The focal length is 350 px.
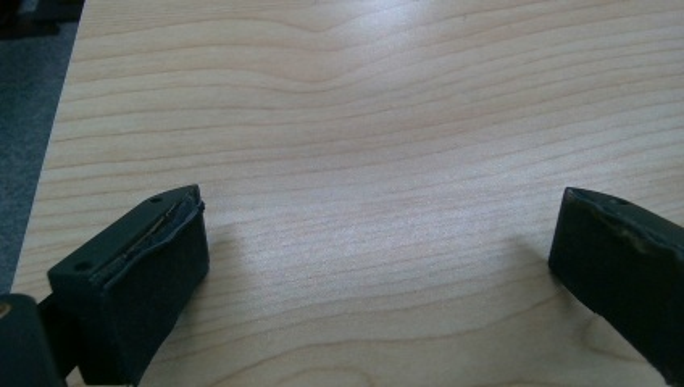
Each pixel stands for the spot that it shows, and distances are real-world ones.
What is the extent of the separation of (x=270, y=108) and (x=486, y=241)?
0.302ft

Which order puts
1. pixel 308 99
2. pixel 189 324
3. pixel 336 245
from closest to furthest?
pixel 189 324
pixel 336 245
pixel 308 99

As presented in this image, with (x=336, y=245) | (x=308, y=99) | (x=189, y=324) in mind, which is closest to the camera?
(x=189, y=324)

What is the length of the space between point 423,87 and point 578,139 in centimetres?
6.0

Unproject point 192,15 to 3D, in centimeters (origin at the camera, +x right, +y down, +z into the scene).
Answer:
(-6.8, -8.2, 15.9)

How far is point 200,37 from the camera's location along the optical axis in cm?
15.3

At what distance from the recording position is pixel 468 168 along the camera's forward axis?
0.12 meters

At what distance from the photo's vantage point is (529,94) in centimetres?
13.8

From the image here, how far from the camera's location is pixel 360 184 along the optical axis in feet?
0.40

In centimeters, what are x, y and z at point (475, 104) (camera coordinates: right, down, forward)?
(5.2, -3.5, 13.6)

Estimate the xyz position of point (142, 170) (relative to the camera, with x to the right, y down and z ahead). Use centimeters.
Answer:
(-7.2, -0.9, 12.7)

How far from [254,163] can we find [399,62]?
73mm

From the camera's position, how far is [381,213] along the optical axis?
0.12 meters

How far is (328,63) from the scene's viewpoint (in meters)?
0.15

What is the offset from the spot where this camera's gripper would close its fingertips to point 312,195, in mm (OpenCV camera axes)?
(-20, -1, 9)

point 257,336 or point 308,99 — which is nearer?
point 257,336

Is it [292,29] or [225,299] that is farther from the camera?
[292,29]

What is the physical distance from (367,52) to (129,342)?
131mm

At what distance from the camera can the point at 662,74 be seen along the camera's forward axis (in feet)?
0.46

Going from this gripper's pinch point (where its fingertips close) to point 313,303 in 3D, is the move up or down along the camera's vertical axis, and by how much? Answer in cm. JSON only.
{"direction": "down", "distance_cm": 3.2}

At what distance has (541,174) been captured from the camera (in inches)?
4.84

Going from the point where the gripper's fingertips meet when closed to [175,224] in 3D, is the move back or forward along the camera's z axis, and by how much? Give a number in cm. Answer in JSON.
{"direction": "back", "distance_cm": 3.4}

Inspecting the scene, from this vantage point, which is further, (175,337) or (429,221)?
(429,221)

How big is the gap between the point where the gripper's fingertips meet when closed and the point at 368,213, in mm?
8

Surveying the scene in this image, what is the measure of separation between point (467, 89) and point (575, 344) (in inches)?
3.74

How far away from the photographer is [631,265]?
0.07 meters

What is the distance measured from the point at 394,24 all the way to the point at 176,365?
0.501ft
